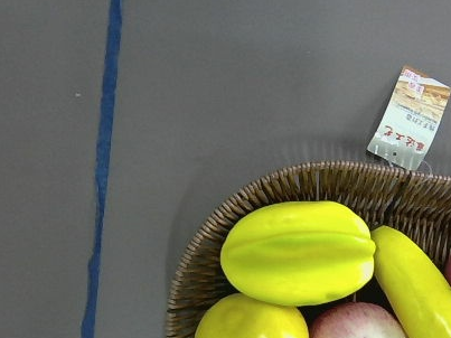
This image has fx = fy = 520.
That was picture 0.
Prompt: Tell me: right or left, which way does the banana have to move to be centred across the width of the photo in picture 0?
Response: Left.

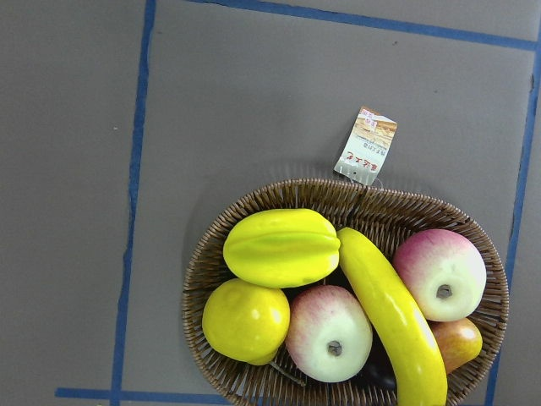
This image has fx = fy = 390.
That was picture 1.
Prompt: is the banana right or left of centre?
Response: Right.

